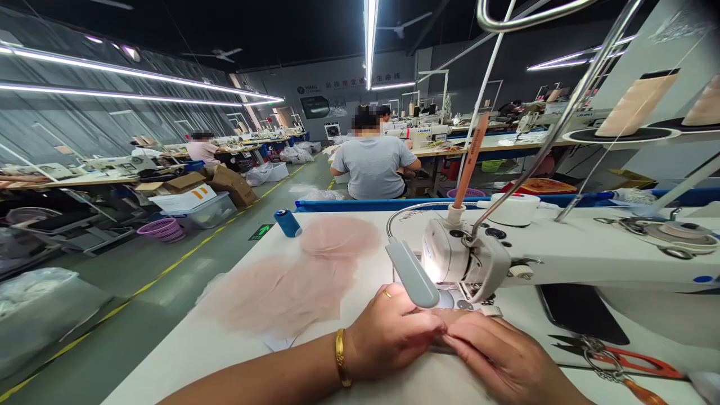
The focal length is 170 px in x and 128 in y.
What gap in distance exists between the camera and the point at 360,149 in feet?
3.148

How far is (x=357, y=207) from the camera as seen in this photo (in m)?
0.703

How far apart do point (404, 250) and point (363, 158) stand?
0.872 meters

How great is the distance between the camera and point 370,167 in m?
0.992

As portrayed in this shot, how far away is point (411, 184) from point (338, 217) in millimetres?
1635

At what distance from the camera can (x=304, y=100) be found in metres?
5.642

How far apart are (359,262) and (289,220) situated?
0.239 meters

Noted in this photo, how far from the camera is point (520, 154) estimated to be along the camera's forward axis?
1653mm

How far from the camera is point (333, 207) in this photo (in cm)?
71.3

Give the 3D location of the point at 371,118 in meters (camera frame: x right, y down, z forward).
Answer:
(0.071, -0.666, 1.039)

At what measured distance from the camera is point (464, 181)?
0.523ft

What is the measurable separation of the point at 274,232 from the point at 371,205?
0.366 metres

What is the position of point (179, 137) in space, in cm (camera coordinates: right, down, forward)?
(-428.5, -205.5, 415.0)

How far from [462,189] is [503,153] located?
2.056 meters

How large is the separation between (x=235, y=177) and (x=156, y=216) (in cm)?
101.8

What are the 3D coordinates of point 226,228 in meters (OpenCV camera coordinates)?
(-1.449, 0.378, 1.894)

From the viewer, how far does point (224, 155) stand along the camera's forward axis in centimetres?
281.3

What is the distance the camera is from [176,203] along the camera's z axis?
5.435ft
